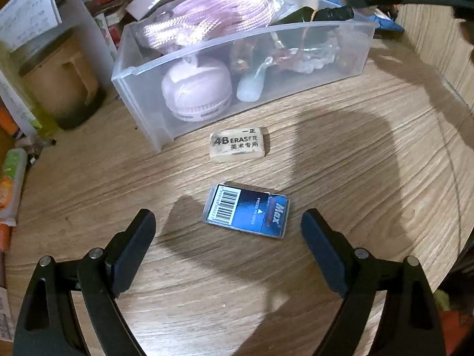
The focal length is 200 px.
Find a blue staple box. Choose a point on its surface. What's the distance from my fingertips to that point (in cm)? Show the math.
Where the fingertips would meet: at (228, 209), depth ≈ 13.1 cm
Blue staple box: at (247, 211), depth ≈ 11.9 cm
Forward = object depth − fingertip depth = 11.9 − 13.1 = -1.2 cm
Right of the fingertips ≈ 1.2 cm
Down from the fingertips ≈ -0.2 cm
Total distance = √(forward² + right² + down²) = √((-1.2)² + 1.2² + (-0.2)²) = 1.7 cm
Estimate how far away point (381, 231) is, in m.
0.101
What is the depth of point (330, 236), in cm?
7.9
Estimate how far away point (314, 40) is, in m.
0.137
